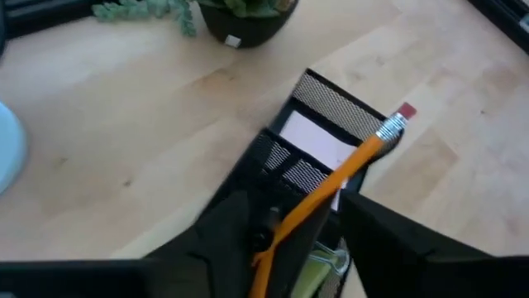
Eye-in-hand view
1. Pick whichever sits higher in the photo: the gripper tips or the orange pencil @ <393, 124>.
the orange pencil @ <393, 124>
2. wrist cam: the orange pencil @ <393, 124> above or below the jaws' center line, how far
up: 2.4 centimetres
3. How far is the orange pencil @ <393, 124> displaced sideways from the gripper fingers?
right: 5.0 centimetres
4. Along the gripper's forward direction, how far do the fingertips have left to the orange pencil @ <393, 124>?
2.7 centimetres
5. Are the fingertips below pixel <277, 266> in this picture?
no
